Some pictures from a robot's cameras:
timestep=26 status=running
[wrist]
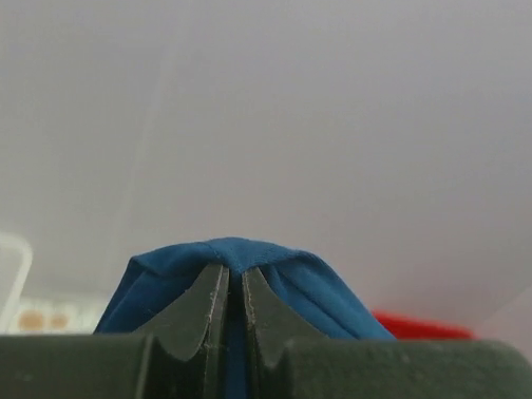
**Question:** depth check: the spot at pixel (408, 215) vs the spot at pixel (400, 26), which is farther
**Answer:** the spot at pixel (408, 215)

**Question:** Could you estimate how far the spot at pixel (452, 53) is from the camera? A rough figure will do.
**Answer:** about 54 cm

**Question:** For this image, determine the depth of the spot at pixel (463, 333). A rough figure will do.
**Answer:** about 96 cm

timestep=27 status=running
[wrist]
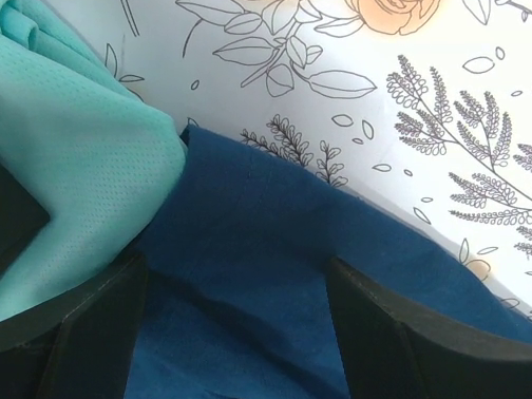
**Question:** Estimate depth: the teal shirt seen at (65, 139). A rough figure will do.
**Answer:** about 11 cm

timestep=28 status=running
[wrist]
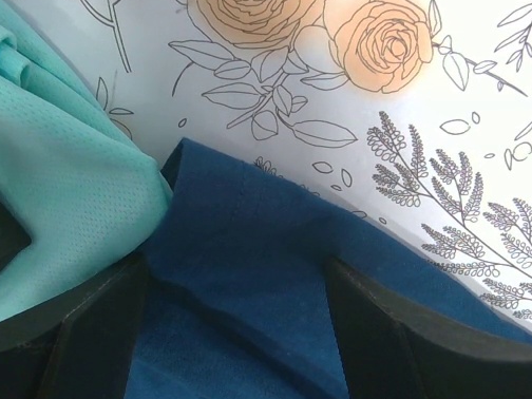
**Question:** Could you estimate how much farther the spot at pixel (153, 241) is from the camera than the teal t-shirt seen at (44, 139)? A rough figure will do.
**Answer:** about 3 cm

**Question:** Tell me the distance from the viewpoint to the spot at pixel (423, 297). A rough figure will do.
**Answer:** about 16 cm

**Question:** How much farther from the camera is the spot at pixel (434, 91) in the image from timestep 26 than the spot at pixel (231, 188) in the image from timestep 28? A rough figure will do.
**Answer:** 44 cm

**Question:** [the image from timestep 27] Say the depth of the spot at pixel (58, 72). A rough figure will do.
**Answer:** about 10 cm

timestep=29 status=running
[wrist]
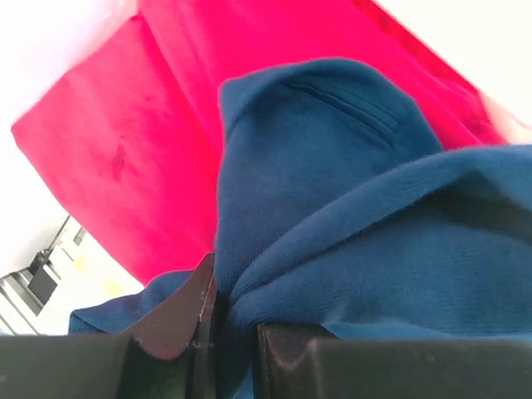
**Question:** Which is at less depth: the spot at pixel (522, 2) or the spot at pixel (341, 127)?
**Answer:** the spot at pixel (341, 127)

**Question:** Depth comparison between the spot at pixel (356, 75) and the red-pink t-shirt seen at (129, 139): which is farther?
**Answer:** the red-pink t-shirt seen at (129, 139)

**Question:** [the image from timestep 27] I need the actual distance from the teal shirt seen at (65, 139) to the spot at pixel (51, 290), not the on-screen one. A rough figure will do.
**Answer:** about 5 cm

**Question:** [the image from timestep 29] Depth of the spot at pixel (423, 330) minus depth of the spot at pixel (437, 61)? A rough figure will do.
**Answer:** about -9 cm

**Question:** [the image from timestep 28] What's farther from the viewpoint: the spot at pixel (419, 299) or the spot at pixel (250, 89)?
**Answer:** the spot at pixel (419, 299)

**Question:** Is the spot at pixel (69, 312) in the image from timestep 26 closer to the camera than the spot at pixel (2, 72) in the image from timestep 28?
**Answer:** no

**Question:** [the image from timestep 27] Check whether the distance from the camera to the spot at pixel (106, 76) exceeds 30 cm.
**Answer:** no

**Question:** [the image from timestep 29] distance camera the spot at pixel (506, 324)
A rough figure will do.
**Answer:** about 9 cm

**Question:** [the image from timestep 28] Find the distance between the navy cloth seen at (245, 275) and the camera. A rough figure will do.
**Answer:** about 15 cm

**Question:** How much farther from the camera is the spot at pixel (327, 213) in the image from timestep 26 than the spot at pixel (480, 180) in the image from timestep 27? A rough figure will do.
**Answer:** 54 cm

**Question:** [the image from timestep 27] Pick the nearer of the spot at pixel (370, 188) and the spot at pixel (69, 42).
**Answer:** the spot at pixel (69, 42)

